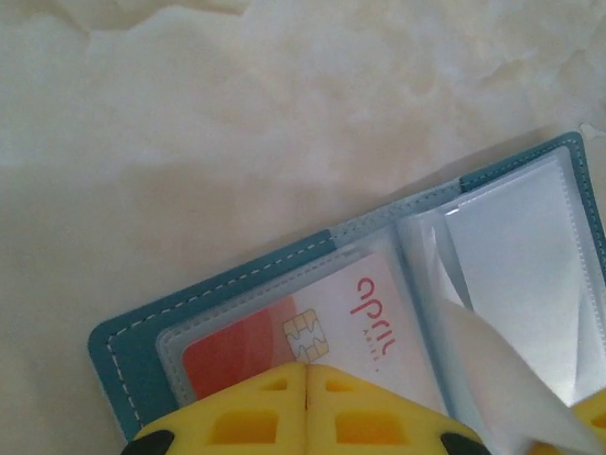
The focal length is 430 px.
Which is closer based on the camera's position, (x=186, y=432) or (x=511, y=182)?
(x=186, y=432)

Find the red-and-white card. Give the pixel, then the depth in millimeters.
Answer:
(320, 330), 103 millimeters

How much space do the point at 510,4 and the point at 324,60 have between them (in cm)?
7.8

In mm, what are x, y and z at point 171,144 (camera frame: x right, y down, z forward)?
(-28, -18, 93)

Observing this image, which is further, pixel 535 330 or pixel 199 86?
pixel 535 330

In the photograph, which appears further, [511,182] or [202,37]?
[511,182]

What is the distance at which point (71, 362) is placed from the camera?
8.3cm

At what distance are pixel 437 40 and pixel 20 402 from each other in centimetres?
13.7

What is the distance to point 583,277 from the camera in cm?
15.1

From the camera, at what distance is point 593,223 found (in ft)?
0.505

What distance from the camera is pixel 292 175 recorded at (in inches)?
4.15

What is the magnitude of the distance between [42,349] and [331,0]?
105 millimetres

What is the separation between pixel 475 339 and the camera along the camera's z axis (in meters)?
0.120

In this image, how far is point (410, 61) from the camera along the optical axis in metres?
0.123

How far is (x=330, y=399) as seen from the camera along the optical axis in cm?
7.4

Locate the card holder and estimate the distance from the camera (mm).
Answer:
(399, 237), 117 mm

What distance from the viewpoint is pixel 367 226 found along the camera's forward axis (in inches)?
4.43

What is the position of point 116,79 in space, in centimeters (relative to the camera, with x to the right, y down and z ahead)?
(-3.9, -3.1, 8.9)

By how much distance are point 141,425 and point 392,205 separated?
0.260 ft
